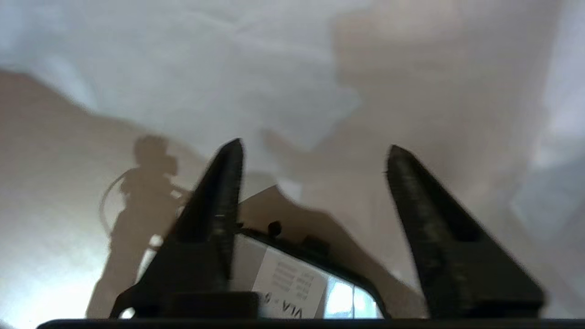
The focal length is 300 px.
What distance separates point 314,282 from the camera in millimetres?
449

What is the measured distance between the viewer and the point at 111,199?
83.8 centimetres

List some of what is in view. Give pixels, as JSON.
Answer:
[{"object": "hanging duvet", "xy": [205, 60]}]

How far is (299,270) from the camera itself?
45.2 centimetres
